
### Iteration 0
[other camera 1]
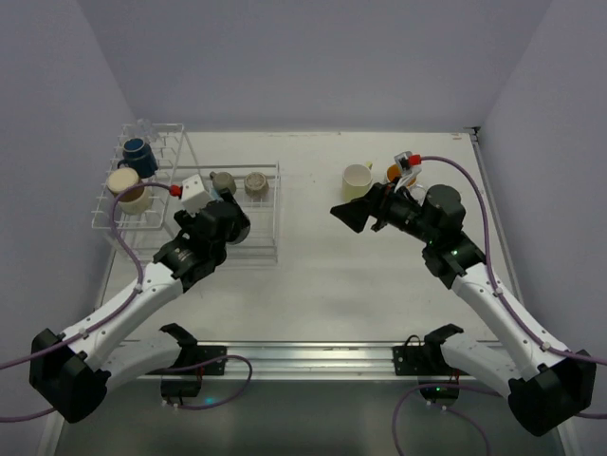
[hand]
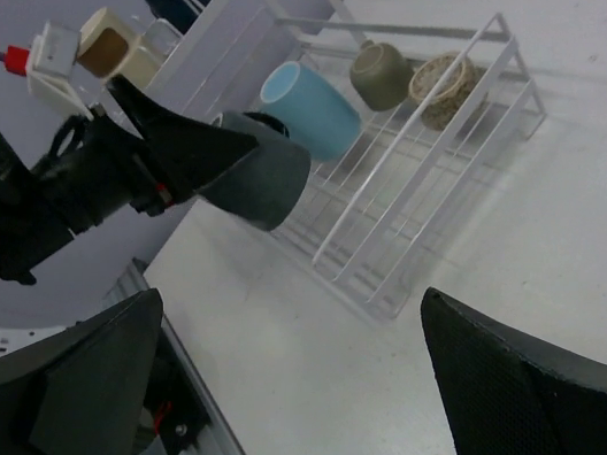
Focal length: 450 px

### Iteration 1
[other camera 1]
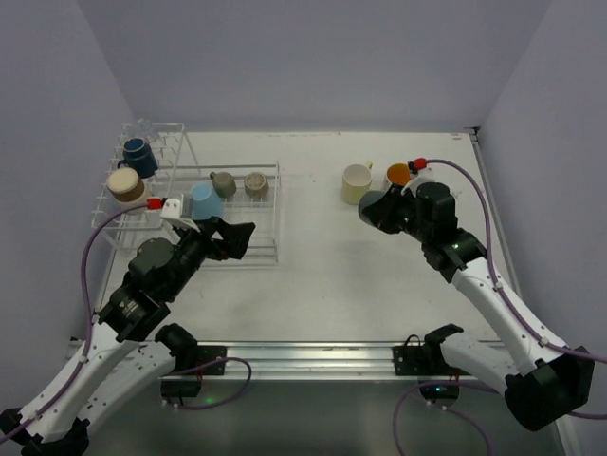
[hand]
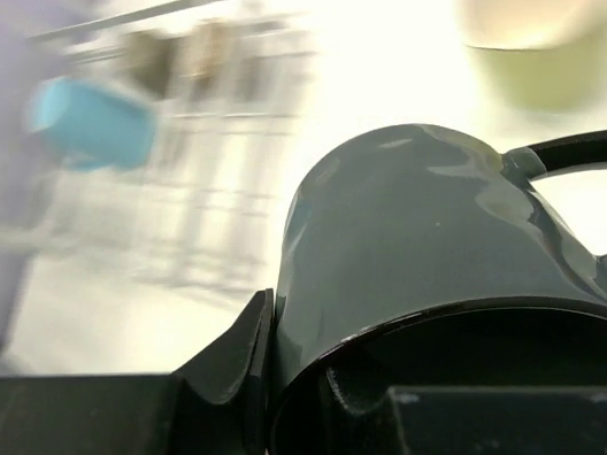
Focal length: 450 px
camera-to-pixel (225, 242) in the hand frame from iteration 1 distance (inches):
18.8
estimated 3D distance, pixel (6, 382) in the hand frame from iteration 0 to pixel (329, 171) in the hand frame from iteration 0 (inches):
22.0
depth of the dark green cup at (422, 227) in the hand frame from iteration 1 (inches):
3.8
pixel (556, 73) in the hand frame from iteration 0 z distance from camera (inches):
18.3
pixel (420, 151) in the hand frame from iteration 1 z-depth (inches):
5.1
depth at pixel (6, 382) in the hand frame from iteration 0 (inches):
2.8
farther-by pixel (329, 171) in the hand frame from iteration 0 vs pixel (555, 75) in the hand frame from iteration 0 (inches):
5.8
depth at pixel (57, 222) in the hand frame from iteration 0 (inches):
12.5
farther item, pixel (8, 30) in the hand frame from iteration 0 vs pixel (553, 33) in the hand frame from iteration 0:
pixel (8, 30) in the hand frame from iteration 0
